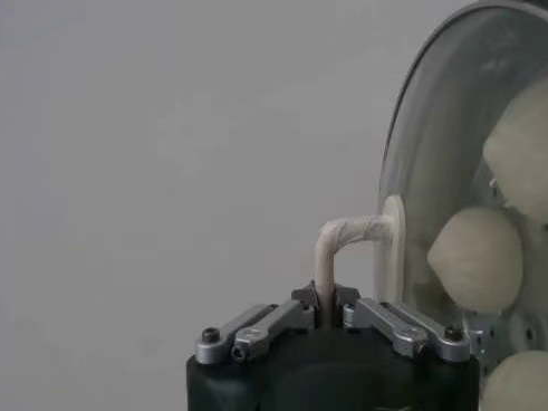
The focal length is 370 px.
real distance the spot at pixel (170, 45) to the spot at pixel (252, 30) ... 10.3 cm
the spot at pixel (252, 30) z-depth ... 46.8 cm
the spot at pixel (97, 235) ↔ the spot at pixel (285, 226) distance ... 24.5 cm
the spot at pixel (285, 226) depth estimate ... 51.8 cm
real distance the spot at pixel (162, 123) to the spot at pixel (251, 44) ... 15.1 cm
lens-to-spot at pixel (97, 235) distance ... 49.1 cm
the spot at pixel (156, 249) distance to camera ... 50.6 cm
